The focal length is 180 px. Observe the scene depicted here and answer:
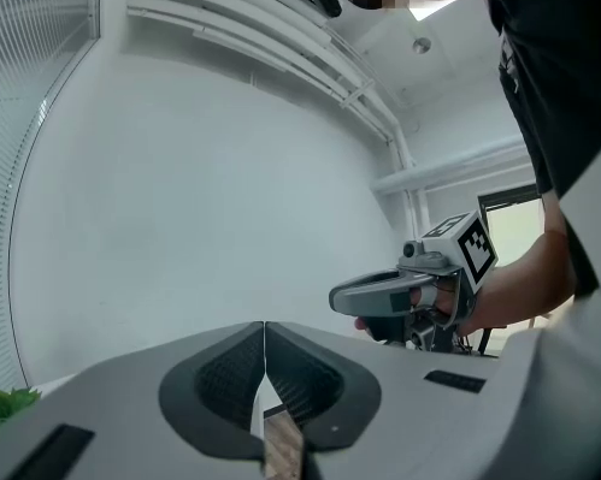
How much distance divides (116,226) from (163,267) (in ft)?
1.088

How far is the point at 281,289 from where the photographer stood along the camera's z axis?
1237mm

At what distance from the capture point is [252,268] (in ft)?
3.659

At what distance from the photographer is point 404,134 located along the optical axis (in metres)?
2.242

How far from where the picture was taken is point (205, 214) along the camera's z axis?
3.133ft

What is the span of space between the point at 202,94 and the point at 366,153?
2.106 metres

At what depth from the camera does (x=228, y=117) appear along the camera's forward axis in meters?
1.091

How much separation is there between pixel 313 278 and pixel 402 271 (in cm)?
125.5

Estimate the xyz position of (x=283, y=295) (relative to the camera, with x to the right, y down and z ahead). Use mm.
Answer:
(-113, 391, 1247)

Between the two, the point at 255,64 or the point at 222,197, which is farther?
the point at 255,64

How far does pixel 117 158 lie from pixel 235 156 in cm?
73.4

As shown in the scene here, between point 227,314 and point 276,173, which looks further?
point 276,173

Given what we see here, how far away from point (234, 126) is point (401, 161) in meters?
2.235

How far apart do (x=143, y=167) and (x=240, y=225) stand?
0.671 m

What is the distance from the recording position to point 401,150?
212.3 cm

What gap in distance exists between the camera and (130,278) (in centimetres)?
66.9

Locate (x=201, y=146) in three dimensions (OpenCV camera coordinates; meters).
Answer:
(-0.612, -0.602, 0.958)

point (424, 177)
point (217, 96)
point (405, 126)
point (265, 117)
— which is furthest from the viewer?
point (405, 126)

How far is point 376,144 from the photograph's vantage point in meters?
2.529

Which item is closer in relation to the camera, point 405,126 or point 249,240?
point 249,240

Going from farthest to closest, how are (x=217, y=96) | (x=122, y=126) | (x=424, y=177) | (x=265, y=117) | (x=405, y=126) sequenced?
(x=405, y=126) > (x=424, y=177) > (x=265, y=117) > (x=217, y=96) > (x=122, y=126)

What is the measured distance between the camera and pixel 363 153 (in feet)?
7.390

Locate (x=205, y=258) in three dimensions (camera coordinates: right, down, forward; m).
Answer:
(-0.535, 0.107, 0.937)
